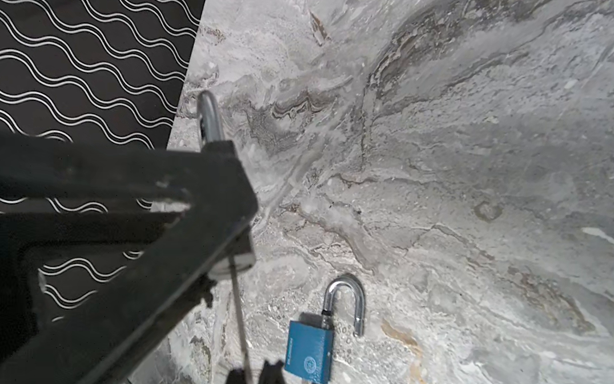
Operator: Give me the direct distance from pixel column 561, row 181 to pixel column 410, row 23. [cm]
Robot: around 15.9 centimeters
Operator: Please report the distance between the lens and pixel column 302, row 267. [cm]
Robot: around 33.1 centimeters
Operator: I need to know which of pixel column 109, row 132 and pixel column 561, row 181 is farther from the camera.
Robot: pixel column 109, row 132
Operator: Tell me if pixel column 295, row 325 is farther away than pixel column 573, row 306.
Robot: yes
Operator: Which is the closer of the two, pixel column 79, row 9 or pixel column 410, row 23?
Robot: pixel column 410, row 23
